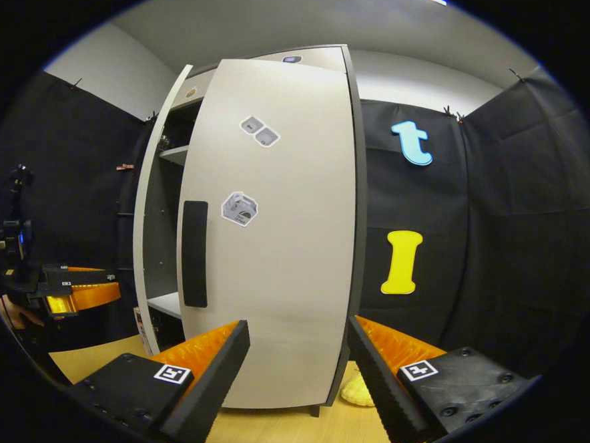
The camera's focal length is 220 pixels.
<question>How far into the scene is the spot at [175, 156], counting from the camera? (in meters)</question>
<answer>0.481 metres</answer>
<question>For the log: distance between the spot at [298, 168] and the spot at [347, 311]? (in meters)</question>
<answer>0.254 metres</answer>
<question>depth check: the spot at [347, 311] vs the spot at [453, 121], which is farther</question>
<answer>The spot at [453, 121]</answer>
<question>depth of the spot at [328, 287]
(in meters)</question>
<answer>0.295 metres</answer>
<question>Find the depth of the spot at [400, 316]. (in meters)</question>
<answer>0.769 metres</answer>
